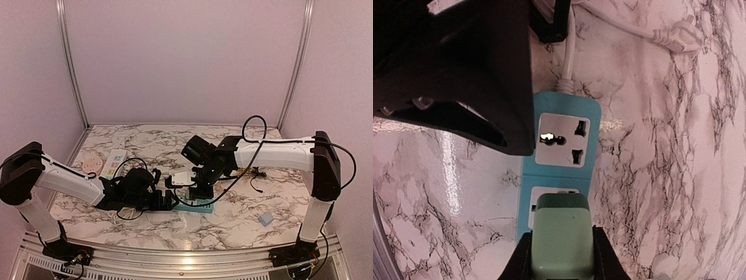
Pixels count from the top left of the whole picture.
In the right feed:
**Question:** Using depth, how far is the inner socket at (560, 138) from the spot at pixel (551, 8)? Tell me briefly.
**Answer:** Best guess: 0.113 m.

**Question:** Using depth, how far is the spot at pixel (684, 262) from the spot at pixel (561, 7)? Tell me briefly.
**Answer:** Best guess: 0.340 m.

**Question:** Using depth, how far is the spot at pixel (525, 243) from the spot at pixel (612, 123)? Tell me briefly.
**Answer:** Best guess: 0.123 m.

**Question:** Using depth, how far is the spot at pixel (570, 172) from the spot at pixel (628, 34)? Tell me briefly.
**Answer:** Best guess: 0.134 m.

